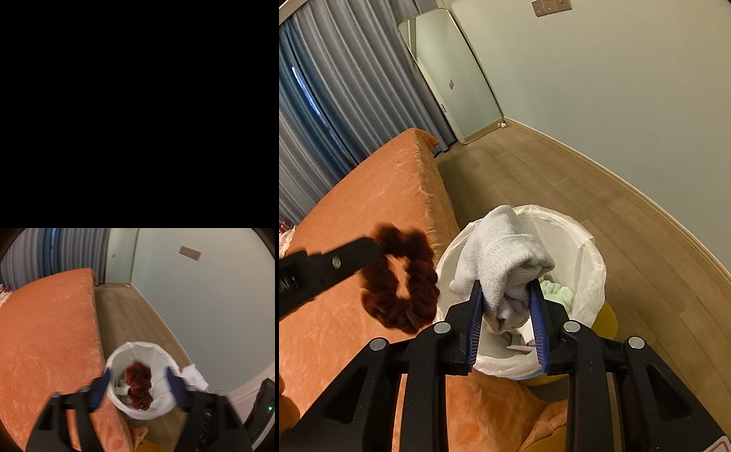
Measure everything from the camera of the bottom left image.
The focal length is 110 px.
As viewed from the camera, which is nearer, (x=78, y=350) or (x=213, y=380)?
(x=78, y=350)

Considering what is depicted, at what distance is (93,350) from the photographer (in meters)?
0.368

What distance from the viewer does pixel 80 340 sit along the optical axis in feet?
1.220

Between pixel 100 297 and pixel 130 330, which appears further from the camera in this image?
pixel 100 297

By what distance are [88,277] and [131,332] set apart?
743 mm

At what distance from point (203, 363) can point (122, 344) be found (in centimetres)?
79.0

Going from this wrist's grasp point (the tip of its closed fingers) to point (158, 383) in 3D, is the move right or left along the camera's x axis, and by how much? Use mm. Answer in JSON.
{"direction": "right", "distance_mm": 91}

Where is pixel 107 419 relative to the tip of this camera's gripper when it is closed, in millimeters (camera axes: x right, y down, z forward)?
(-86, 189, 97)

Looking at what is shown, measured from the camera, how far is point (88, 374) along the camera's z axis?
0.992 ft

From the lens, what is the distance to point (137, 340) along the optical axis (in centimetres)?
108.1

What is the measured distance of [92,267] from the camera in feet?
4.585

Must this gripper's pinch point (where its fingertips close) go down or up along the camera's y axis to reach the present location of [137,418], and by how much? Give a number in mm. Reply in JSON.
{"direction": "down", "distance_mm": 170}

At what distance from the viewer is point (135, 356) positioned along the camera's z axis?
414mm

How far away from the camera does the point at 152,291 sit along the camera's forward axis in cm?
133.2

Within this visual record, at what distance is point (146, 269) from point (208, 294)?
1050mm

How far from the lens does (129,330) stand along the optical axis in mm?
1147

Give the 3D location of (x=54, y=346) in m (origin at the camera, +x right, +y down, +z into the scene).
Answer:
(-0.333, 0.026, 0.326)

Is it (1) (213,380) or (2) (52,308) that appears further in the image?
(1) (213,380)

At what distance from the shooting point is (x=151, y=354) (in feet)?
1.363

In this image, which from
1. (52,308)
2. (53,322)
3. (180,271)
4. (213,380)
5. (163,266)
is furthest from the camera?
(163,266)

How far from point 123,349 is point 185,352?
0.864 metres

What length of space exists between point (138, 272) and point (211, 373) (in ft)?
5.763

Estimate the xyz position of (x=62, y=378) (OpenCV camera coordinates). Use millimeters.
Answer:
(-247, 126, 263)

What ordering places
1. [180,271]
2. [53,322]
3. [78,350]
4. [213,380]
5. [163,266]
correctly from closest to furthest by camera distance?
[78,350] < [53,322] < [213,380] < [180,271] < [163,266]

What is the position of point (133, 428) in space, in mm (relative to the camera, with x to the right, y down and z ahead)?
(-20, 430, 381)

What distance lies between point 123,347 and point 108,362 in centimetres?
7.8

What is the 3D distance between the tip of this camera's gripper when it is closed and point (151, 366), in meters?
0.342
